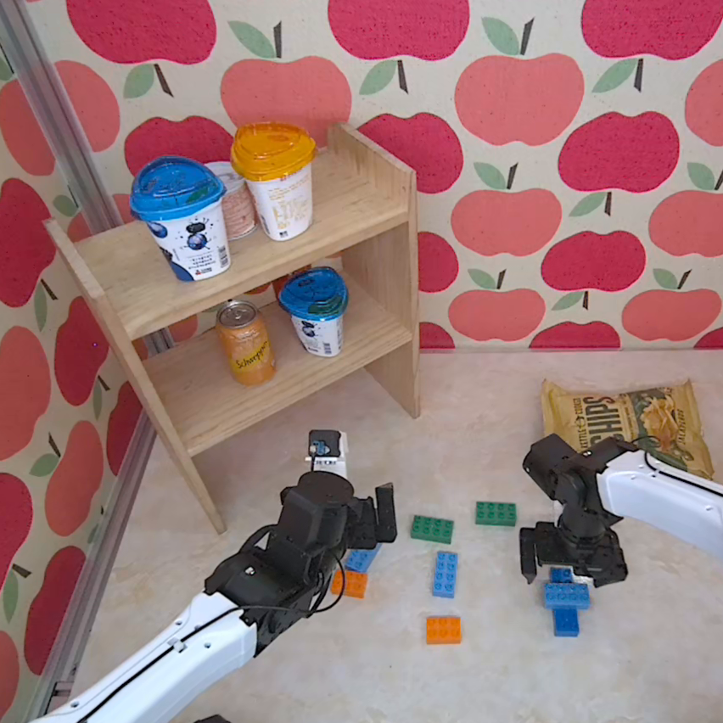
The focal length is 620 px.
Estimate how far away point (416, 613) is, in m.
0.902
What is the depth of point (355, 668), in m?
0.857
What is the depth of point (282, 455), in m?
1.082
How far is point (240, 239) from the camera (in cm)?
76.5
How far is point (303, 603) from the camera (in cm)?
59.6
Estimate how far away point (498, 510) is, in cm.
99.2
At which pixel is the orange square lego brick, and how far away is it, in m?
(439, 630), 0.871 m
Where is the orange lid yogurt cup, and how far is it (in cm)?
(284, 208), 72.2 cm
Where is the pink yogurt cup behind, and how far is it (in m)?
(244, 225), 0.760 m
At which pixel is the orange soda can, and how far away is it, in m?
(244, 338), 0.818 m
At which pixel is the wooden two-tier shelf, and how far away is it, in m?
(366, 236), 0.792 m
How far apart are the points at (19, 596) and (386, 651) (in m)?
0.501
